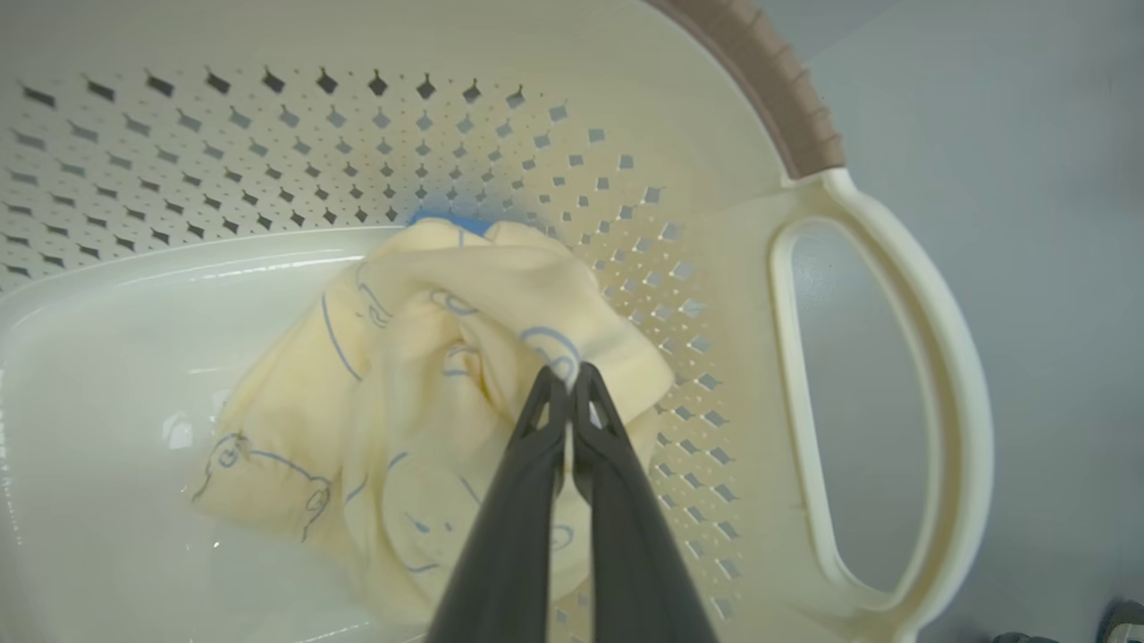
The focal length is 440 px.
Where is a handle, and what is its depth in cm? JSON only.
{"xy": [959, 485], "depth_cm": 9.0}
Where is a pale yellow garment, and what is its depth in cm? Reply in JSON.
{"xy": [296, 485], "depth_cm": 18.2}
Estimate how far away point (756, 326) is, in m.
0.13
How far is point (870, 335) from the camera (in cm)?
32.3
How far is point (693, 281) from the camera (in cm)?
14.4
